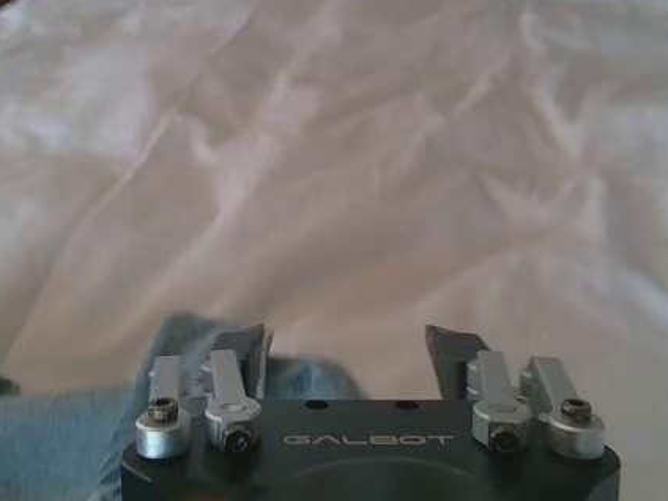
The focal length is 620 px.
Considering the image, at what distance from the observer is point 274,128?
562mm

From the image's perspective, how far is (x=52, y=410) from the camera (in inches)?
11.53

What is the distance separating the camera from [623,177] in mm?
486

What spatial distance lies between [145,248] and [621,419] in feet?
1.04

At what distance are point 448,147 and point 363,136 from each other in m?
0.07

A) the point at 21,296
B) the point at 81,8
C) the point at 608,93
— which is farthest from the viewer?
the point at 81,8

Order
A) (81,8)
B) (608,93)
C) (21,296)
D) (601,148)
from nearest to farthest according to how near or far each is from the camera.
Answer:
(21,296) → (601,148) → (608,93) → (81,8)

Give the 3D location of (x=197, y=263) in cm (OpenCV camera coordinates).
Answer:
(-9.4, 0.9, 42.6)

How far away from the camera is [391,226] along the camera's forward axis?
450mm

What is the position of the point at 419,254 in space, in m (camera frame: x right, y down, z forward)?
(0.059, 0.002, 0.430)

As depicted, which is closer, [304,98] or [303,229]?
[303,229]

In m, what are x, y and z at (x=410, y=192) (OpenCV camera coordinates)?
(0.059, -0.045, 0.479)

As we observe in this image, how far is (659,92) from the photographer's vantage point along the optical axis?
0.60m

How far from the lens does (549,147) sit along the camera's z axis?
1.788 feet

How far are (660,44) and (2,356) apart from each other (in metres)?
0.77

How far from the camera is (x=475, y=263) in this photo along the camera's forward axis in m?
0.42

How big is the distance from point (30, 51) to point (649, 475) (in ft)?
2.73

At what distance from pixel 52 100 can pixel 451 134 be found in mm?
435

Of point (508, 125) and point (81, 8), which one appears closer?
point (508, 125)

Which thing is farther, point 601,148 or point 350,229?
point 601,148

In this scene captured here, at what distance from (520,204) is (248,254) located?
0.21 meters

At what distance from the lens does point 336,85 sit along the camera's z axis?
2.139 ft

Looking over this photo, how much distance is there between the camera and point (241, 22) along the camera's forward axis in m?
0.82
